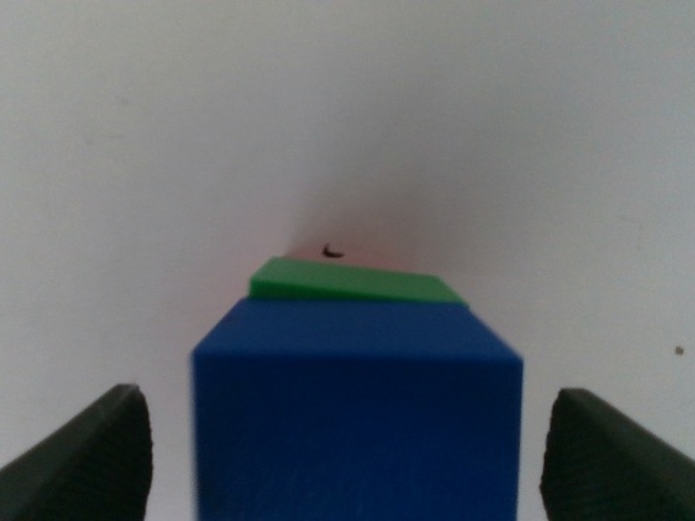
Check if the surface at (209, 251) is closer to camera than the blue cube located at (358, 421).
no

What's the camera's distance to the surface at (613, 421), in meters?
roughly 0.11 meters

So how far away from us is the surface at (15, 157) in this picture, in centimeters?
roughly 23 centimeters

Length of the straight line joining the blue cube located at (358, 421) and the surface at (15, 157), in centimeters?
roughly 18 centimeters

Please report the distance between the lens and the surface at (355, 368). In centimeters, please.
roughly 12 centimeters

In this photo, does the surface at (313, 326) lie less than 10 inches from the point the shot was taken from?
yes

